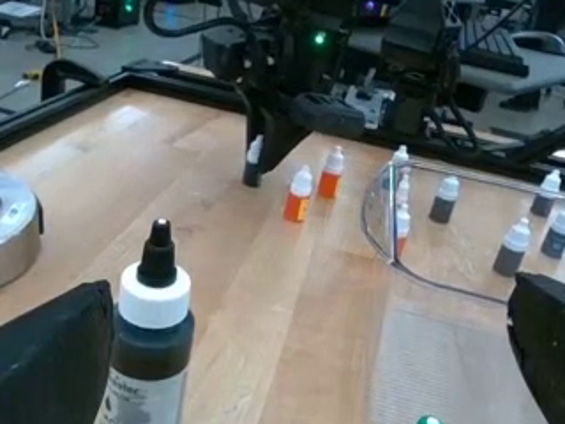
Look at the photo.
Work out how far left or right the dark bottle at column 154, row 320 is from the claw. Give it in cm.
left by 4.9

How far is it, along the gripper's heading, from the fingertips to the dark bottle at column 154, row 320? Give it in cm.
9.2

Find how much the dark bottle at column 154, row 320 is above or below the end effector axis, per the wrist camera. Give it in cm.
down by 6.6

